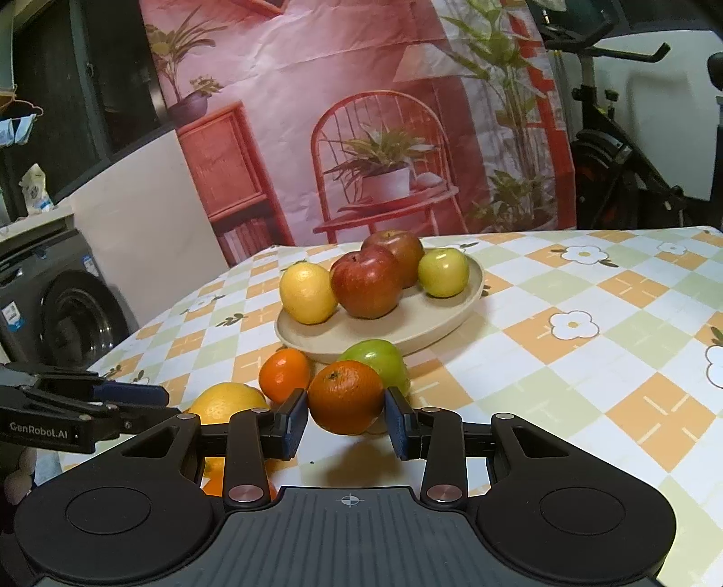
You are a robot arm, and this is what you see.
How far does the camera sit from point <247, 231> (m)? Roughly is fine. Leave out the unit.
0.92

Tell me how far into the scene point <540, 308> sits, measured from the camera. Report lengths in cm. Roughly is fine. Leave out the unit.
24

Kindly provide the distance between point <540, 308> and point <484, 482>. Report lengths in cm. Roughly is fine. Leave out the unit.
16

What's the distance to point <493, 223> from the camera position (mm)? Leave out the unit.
1010

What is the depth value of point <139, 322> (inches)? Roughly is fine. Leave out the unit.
51

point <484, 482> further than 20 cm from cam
no

